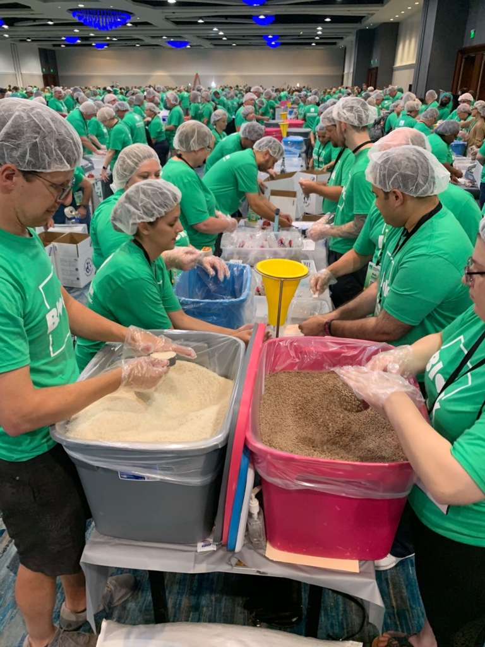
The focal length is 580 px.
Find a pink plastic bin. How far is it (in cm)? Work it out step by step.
Pixel: (326, 484)
Edges: (293, 337), (345, 558)
Span in pixels = √((345 - 293)² + (558 - 337)²) = 227 px
Physical span ≈ 61.0 cm
Distance = focal length × physical span / span in pixels = 580 × 61.0 / 227 = 155.9 cm
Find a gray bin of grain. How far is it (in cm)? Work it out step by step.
Pixel: (157, 468)
Edges: (124, 538), (213, 334)
Span in pixels = √((213 - 124)² + (538 - 334)²) = 223 px
Physical span ≈ 61.9 cm
Distance = focal length × physical span / span in pixels = 580 × 61.9 / 223 = 161.0 cm
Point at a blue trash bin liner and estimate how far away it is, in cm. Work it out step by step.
Pixel: (216, 295)
Edges: (173, 290), (252, 299)
Span in pixels = √((252 - 173)² + (299 - 290)²) = 80 px
Physical span ≈ 43.1 cm
Distance = focal length × physical span / span in pixels = 580 × 43.1 / 80 = 312.5 cm
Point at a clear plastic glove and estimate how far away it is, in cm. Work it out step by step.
Pixel: (377, 385)
Edges: (333, 369), (424, 399)
Span in pixels = √((424 - 333)² + (399 - 369)²) = 96 px
Physical span ≈ 26.1 cm
Distance = focal length × physical span / span in pixels = 580 × 26.1 / 96 = 157.7 cm
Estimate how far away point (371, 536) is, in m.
1.575
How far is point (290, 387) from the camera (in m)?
1.855
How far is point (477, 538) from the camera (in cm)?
155.4
